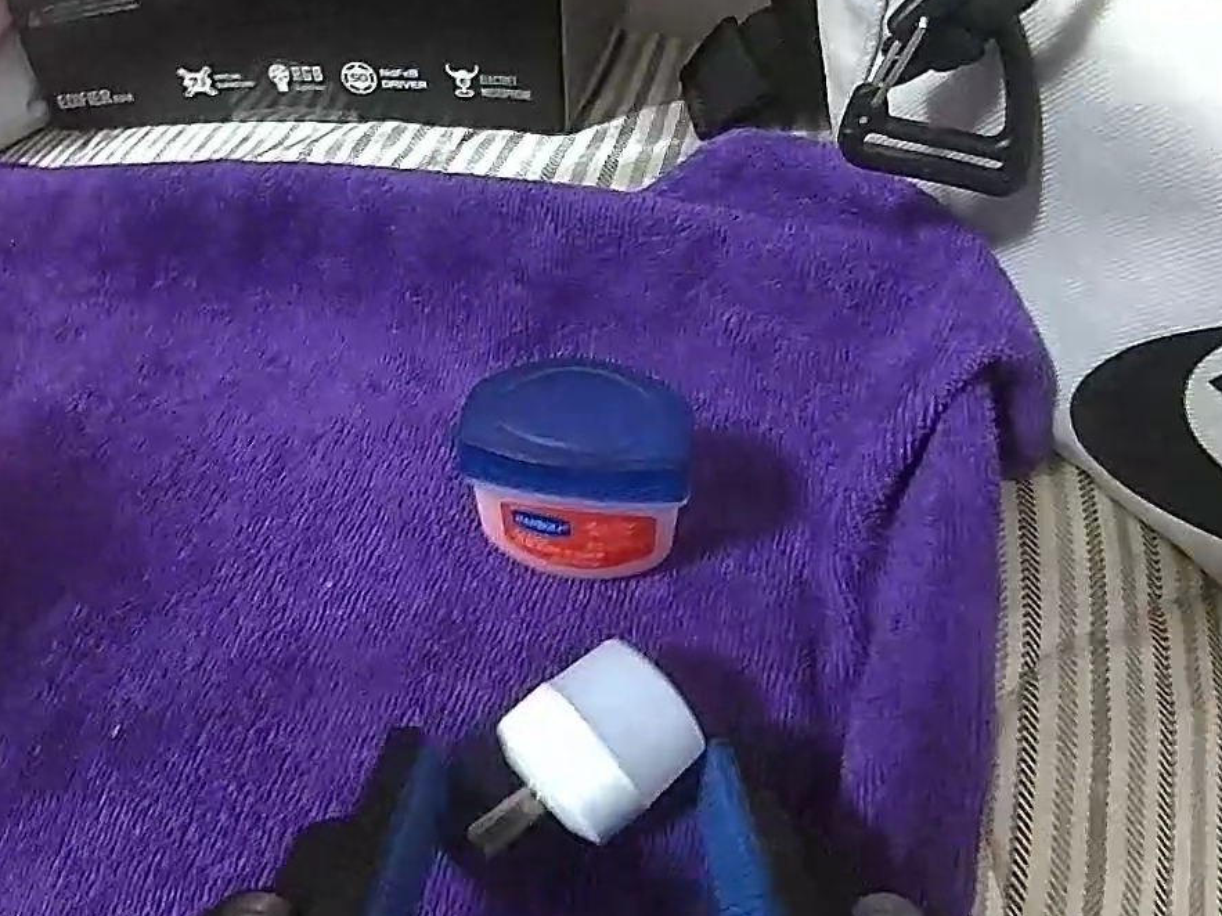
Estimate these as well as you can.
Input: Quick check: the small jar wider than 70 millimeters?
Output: nope
